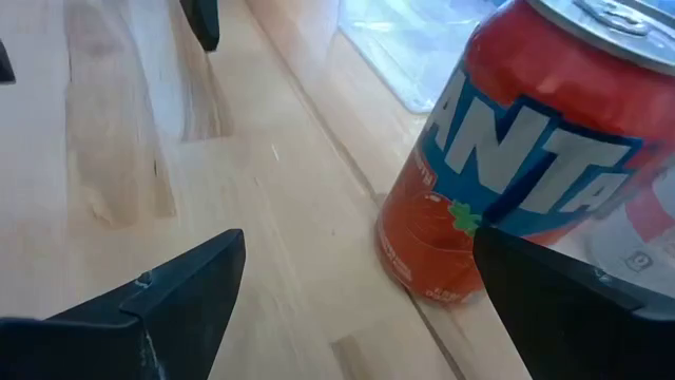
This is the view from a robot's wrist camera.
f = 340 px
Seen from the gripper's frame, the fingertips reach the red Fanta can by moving 0.046 metres to the right, 0.037 metres up and 0.006 metres back.
